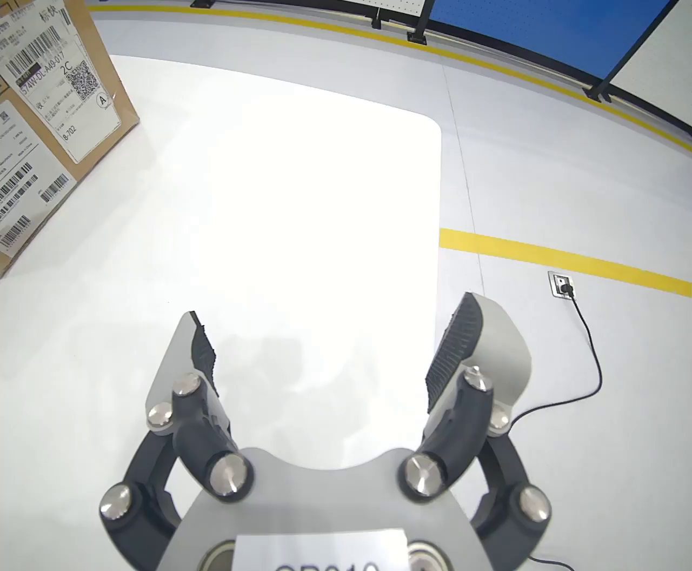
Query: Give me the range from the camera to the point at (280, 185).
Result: The camera is 270mm from the point at (280, 185).
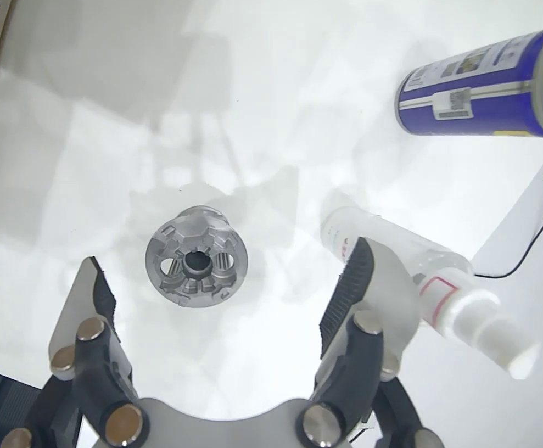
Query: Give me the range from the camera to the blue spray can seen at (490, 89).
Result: The camera is 121mm from the blue spray can seen at (490, 89).
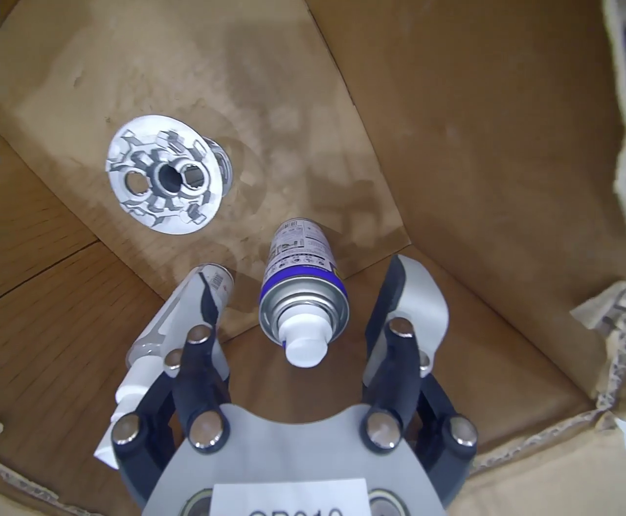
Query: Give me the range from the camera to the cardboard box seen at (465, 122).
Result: The camera is 72mm from the cardboard box seen at (465, 122).
